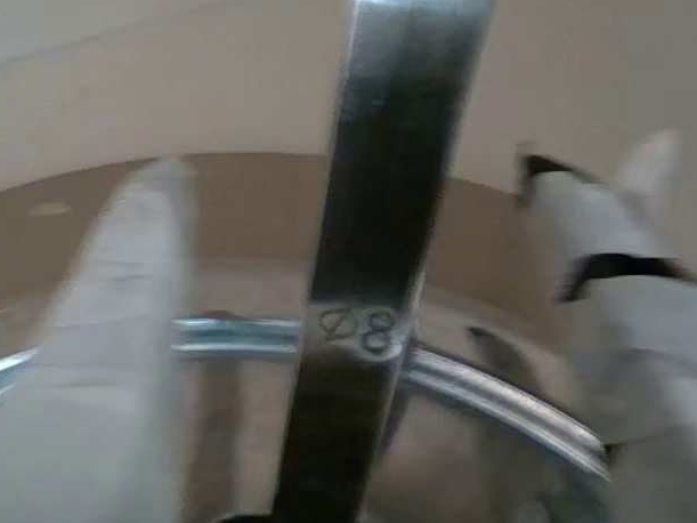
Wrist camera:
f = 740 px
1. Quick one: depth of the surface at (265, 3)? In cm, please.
That's 19.0 cm.
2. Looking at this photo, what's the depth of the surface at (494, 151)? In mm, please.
Around 174 mm.
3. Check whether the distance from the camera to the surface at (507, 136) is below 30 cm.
Yep.
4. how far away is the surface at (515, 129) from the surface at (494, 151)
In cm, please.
About 0.8 cm apart.
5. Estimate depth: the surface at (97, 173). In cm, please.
The camera is 16.2 cm from the surface at (97, 173).
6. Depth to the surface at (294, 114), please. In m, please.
It's roughly 0.176 m from the lens.
